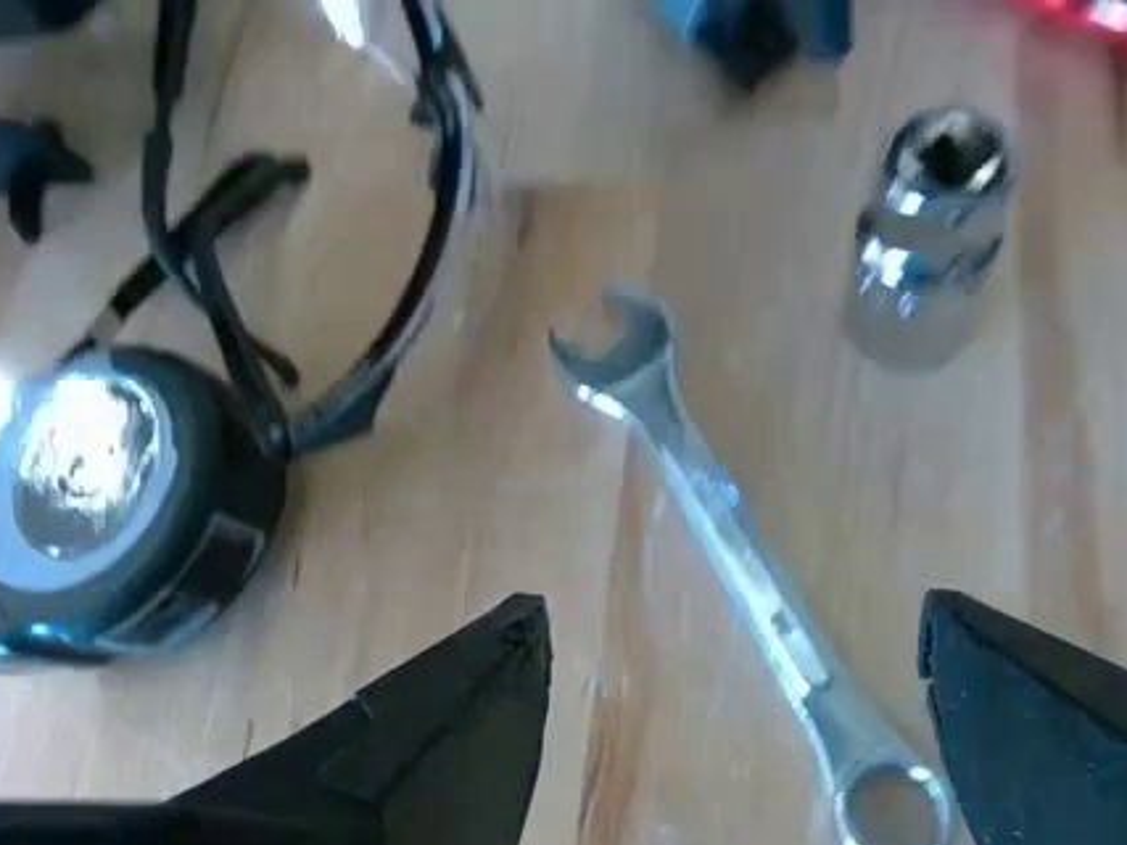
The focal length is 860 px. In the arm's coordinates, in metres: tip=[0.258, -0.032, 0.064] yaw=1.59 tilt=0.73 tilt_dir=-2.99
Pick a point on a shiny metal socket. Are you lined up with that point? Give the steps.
Shiny metal socket: at (927, 233)
Spot straight below the gripper: (765, 701)
Offset right in the picture: about 0.032 m
Offset up in the picture: about 0.071 m
Picture right, in the arm's axes = (cos(yaw), sin(yaw)) = (cos(1.59), sin(1.59)) = (-0.019, 1.000)
Picture up, in the arm's axes = (-sin(yaw), cos(yaw)) = (-1.000, -0.019)
Move = offset right * picture right + offset up * picture up = 0.032 * (-0.019, 1.000) + 0.071 * (-1.000, -0.019) = (-0.072, 0.031) m
Target = tip + move = (0.258, -0.032) + (-0.072, 0.031) = (0.186, -0.001) m
Distance to move = sqrt((-0.072)^2 + 0.031^2) = 0.078 m
Lined up (within 0.02 m)? 0.078 >= 0.02, so no
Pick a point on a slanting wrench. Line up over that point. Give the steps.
Slanting wrench: at (737, 579)
Spot straight below the gripper: (765, 701)
Offset right in the picture: about -0.005 m
Offset up in the picture: about 0.025 m
Picture right, in the arm's axes = (cos(yaw), sin(yaw)) = (cos(1.59), sin(1.59)) = (-0.019, 1.000)
Picture up, in the arm's axes = (-sin(yaw), cos(yaw)) = (-1.000, -0.019)
Move = offset right * picture right + offset up * picture up = -0.005 * (-0.019, 1.000) + 0.025 * (-1.000, -0.019) = (-0.025, -0.005) m
Target = tip + move = (0.258, -0.032) + (-0.025, -0.005) = (0.233, -0.037) m
Distance to move = sqrt((-0.025)^2 + (-0.005)^2) = 0.025 m
Lined up before the move (within 0.02 m)? 0.025 >= 0.02, so no
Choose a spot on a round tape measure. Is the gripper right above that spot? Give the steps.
Round tape measure: at (98, 510)
Spot straight below the gripper: (765, 701)
Offset right in the picture: about -0.129 m
Offset up in the picture: about 0.035 m
Picture right, in the arm's axes = (cos(yaw), sin(yaw)) = (cos(1.59), sin(1.59)) = (-0.019, 1.000)
Picture up, in the arm's axes = (-sin(yaw), cos(yaw)) = (-1.000, -0.019)
Move = offset right * picture right + offset up * picture up = -0.129 * (-0.019, 1.000) + 0.035 * (-1.000, -0.019) = (-0.033, -0.130) m
Target = tip + move = (0.258, -0.032) + (-0.033, -0.130) = (0.225, -0.162) m
Distance to move = sqrt((-0.033)^2 + (-0.130)^2) = 0.134 m
Lined up (within 0.02 m)? 0.134 >= 0.02, so no
